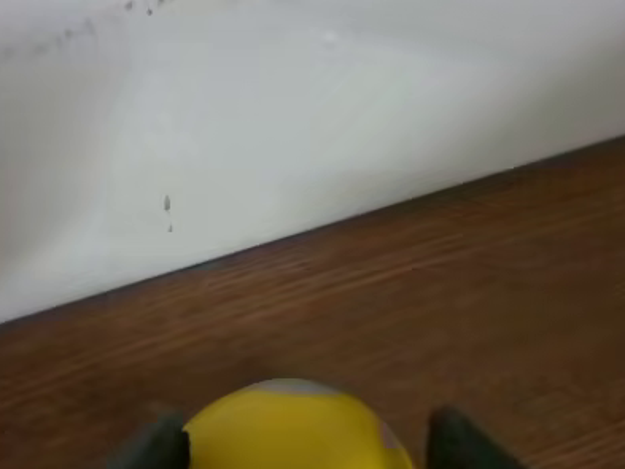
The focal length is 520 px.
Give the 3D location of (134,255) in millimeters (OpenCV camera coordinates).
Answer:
(-57, 7, 164)

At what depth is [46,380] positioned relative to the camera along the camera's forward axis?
0.519 ft

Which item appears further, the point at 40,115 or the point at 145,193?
the point at 145,193

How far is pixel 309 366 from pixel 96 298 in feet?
0.250

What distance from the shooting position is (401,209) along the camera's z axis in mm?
185

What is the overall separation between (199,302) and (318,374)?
0.152 feet

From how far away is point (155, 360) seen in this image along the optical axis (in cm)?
16.0

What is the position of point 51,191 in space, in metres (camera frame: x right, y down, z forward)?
(-0.067, -0.011, 0.132)

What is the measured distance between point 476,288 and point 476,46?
7.4cm

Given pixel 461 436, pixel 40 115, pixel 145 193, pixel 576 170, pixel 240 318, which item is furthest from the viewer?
pixel 576 170

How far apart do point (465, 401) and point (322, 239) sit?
0.070 m

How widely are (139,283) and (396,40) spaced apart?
0.370 ft

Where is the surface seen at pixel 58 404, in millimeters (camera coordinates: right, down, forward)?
(-77, 52, 154)

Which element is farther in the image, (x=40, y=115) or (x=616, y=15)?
(x=616, y=15)

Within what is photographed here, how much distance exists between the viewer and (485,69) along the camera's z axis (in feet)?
0.485

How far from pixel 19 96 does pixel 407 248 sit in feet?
0.396

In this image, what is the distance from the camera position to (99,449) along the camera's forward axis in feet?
0.482

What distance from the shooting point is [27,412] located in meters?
0.154

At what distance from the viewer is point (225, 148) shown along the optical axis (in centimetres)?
14.0

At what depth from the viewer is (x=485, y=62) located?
0.146m

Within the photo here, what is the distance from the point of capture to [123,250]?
161 mm

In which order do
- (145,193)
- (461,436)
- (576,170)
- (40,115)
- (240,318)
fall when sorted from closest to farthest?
1. (461,436)
2. (40,115)
3. (145,193)
4. (240,318)
5. (576,170)

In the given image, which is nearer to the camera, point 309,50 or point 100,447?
point 309,50
